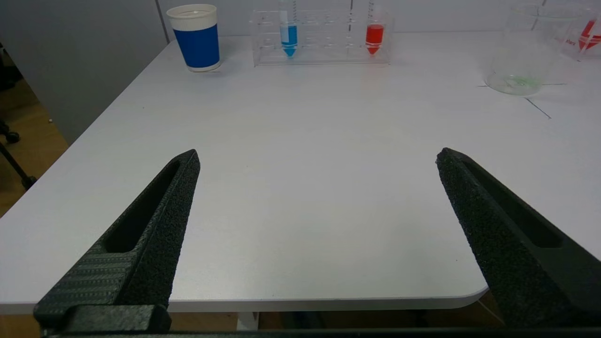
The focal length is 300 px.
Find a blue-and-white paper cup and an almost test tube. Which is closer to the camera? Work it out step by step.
Blue-and-white paper cup: at (193, 18), depth ≈ 46.5 cm
Almost test tube: at (288, 32), depth ≈ 53.5 cm
Depths: 46.5 < 53.5
Closer to the camera: blue-and-white paper cup
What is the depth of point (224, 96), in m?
0.46
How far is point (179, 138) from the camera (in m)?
0.38
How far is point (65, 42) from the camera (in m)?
0.74
